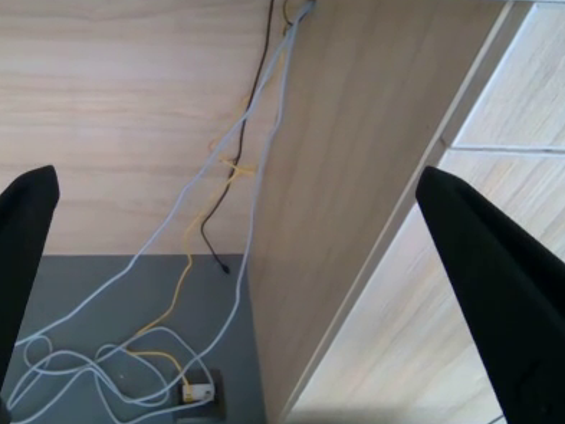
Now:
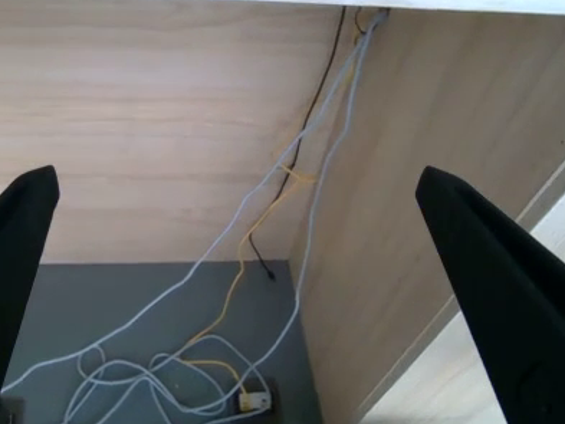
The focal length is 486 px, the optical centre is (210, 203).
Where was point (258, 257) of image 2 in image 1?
[210, 251]
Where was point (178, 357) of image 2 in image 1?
[125, 348]
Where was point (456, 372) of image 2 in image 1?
[373, 363]
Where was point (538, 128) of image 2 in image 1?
[413, 113]
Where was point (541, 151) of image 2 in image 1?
[414, 136]
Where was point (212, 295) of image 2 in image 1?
[164, 288]
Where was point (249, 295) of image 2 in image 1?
[201, 288]
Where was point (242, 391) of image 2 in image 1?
[184, 382]
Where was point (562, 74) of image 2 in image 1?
[429, 58]
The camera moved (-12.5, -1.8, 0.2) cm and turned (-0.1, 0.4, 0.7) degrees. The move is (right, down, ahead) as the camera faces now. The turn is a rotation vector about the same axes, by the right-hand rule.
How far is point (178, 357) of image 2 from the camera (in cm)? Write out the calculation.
Match in image 1: (125, 348)
Lens distortion: small
Without the rotation = (125, 348) rotated by (0.1, -0.4, -0.7) degrees = (123, 348)
Shift in x = 123 - 178 = -55 px
Pixels from centre = 123 - 210 = -87 px
Depth = (focal length × move right - pixels from centre × move ahead) / shift = (486 × (-12.5) - (-87) × 0.2) / (-55) = (-6075 - (-17.4)) / (-55) = -6057.6 / (-55) = 110.1 cm
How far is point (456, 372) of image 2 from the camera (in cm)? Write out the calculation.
Match in image 1: (373, 363)
Lens distortion: small
Without the rotation = (373, 363) rotated by (0.1, -0.4, -0.7) degrees = (371, 360)
Shift in x = 371 - 456 = -85 px
Pixels from centre = 371 - 210 = 161 px
Depth = (focal length × move right - pixels from centre × move ahead) / shift = (486 × (-12.5) - 161 × 0.2) / (-85) = (-6075 - 32.2) / (-85) = -6107.2 / (-85) = 71.8 cm
